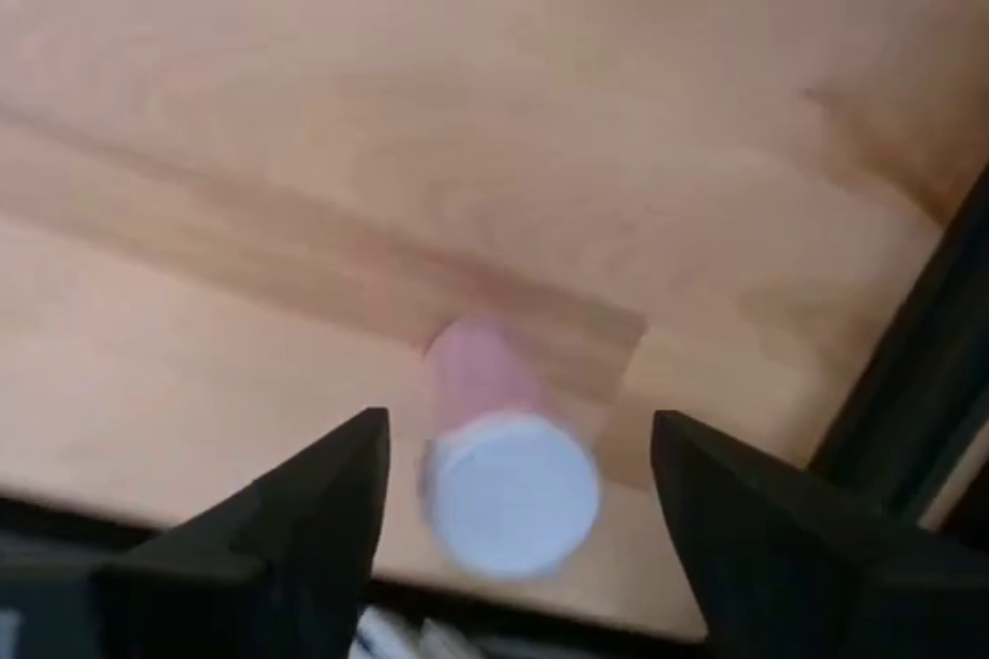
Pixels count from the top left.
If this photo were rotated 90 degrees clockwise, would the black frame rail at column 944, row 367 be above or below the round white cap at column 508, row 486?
below
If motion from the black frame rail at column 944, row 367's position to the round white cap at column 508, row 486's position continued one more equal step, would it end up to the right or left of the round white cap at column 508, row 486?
left
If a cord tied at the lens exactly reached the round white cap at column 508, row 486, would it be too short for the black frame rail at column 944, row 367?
yes
